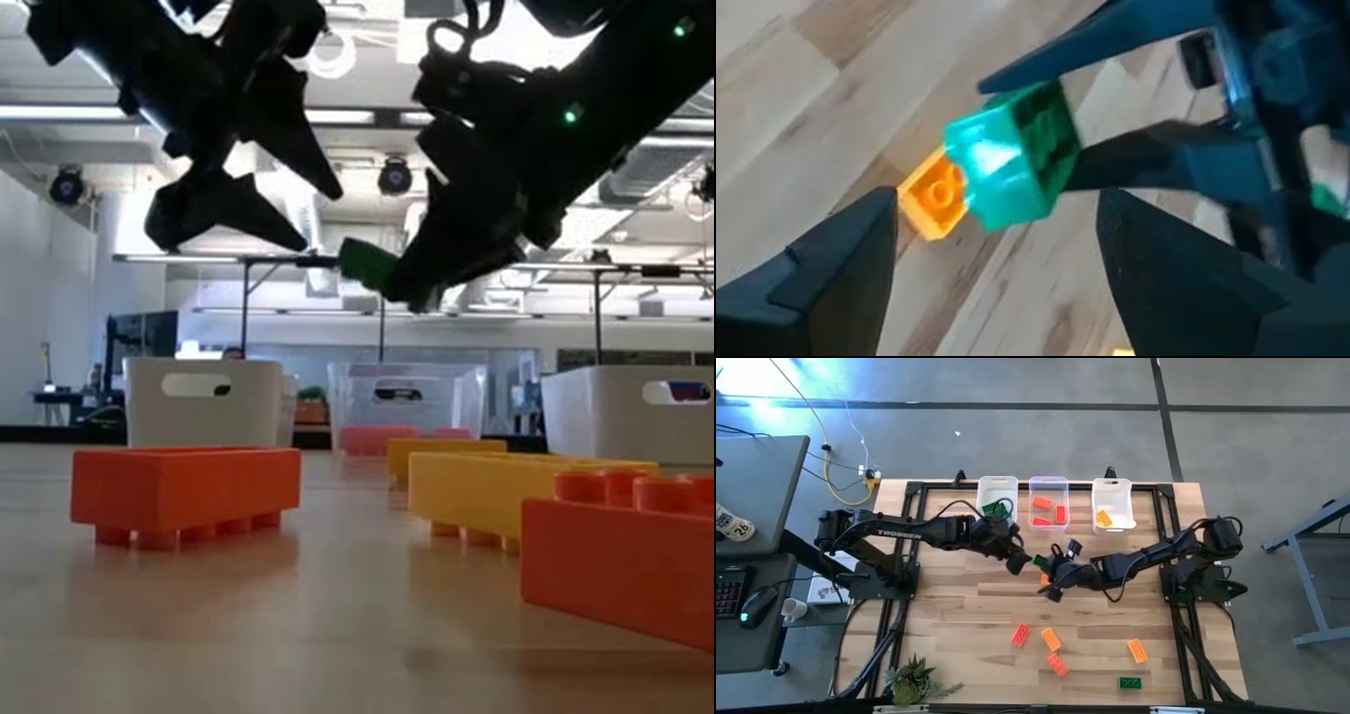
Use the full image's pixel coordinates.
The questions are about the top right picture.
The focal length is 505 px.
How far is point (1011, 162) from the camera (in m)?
0.141
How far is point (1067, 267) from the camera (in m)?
0.315
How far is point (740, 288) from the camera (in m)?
0.063
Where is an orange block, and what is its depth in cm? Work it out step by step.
Position in the image: (932, 191)
Edge pixels: (912, 172), (960, 220)
Span in pixels = sqrt((960 - 912)^2 + (220 - 172)^2) = 68 px
Real span: about 3.6 cm
Distance from the camera = focal length * real span / span in pixels = 505 * 3.6 / 68 = 26.7 cm
